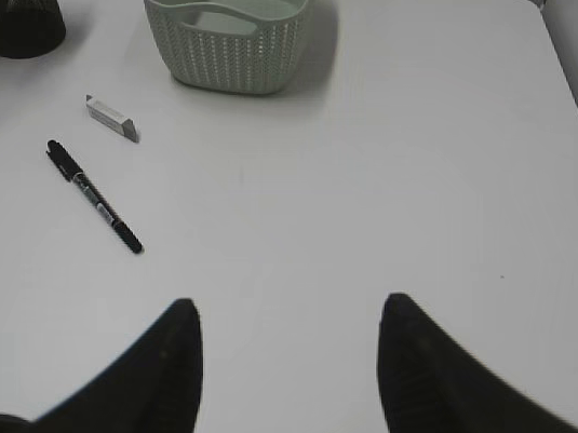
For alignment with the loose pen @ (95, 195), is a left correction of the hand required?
Yep.
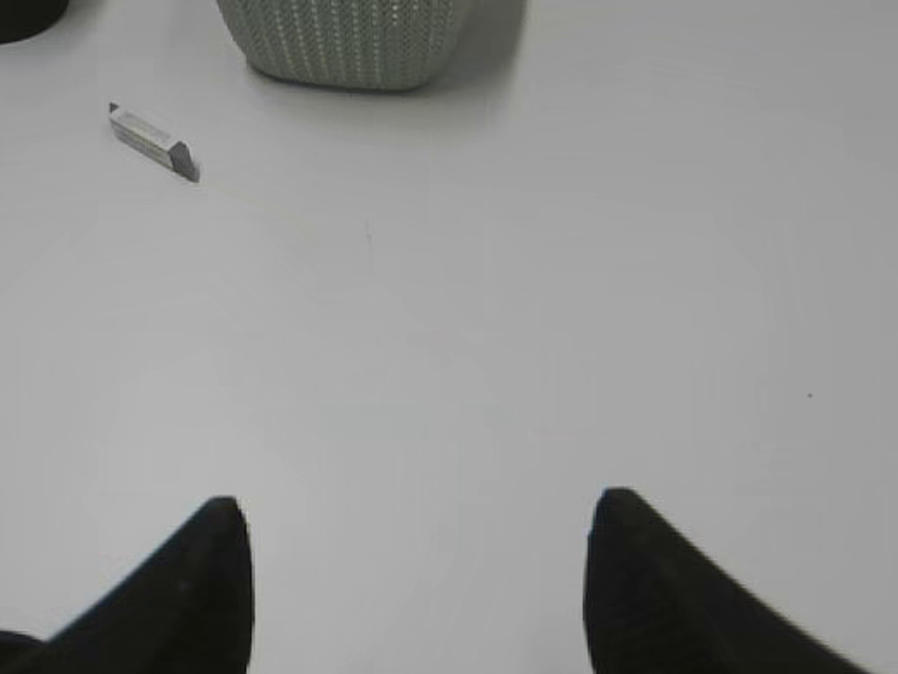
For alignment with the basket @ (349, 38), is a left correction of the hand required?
Yep.
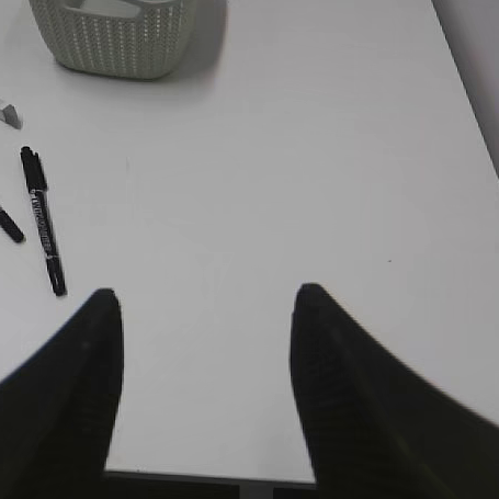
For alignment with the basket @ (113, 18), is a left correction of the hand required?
Yep.
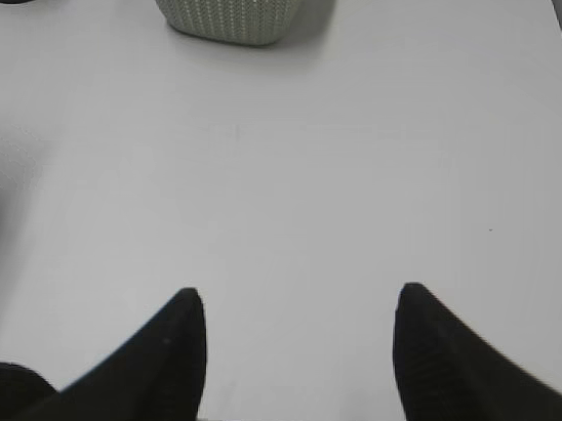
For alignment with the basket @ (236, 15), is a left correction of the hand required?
Yep.
